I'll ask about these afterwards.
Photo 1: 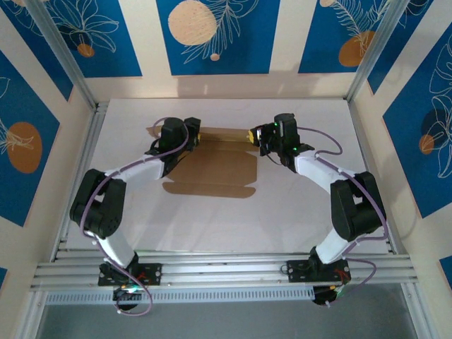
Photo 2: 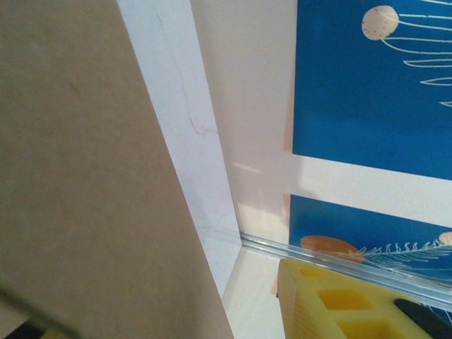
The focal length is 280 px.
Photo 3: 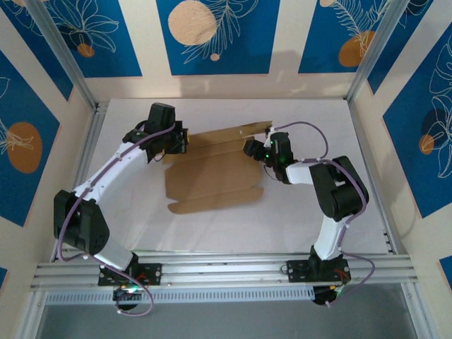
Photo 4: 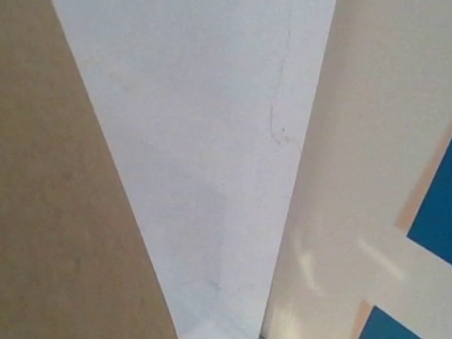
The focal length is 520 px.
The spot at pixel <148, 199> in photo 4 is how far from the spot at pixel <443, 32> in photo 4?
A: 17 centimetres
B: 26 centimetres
B
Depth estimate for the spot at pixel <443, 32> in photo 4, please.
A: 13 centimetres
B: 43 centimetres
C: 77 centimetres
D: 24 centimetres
B
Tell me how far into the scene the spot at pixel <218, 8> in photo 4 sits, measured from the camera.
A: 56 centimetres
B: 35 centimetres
B
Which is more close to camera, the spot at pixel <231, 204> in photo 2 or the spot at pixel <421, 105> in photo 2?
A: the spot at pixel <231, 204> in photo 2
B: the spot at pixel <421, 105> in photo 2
B
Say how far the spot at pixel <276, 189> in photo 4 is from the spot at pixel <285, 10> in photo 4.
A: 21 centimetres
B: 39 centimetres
A
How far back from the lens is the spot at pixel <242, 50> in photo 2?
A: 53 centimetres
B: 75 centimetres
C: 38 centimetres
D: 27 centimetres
C
